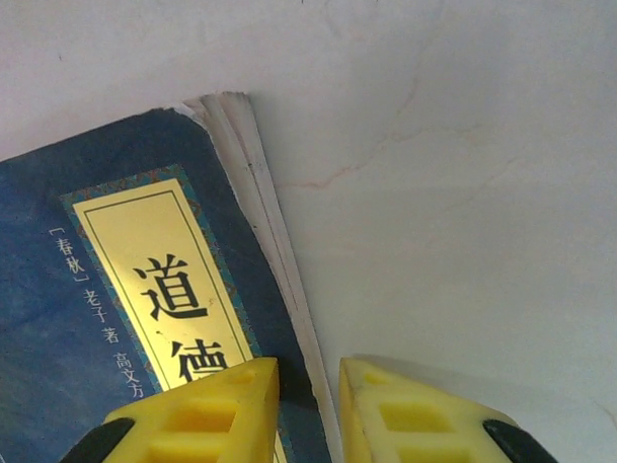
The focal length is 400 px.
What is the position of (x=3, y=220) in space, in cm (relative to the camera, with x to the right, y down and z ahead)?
(-7.2, -0.3, 9.3)

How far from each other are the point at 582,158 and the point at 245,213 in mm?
62

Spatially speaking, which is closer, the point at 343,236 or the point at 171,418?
the point at 171,418

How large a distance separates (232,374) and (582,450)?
7.9 cm

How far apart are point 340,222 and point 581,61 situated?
0.05 m

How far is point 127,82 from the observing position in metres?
0.09

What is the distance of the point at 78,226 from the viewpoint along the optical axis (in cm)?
8.7

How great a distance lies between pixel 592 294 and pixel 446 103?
46mm

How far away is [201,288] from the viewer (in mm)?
86

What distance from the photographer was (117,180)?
0.08 m

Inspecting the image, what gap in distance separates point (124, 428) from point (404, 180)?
65mm

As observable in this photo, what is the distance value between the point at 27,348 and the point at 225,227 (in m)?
0.08

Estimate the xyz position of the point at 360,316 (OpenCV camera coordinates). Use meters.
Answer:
(0.012, 0.019, 0.091)

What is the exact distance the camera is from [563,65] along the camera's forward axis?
67 mm

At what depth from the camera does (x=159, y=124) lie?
0.07 meters

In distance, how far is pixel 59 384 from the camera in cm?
11.2

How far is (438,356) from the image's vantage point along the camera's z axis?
0.09 meters

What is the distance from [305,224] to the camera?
0.286 feet

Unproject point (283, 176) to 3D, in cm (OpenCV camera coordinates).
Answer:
(-0.5, -1.2, 8.5)

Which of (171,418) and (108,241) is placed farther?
(108,241)
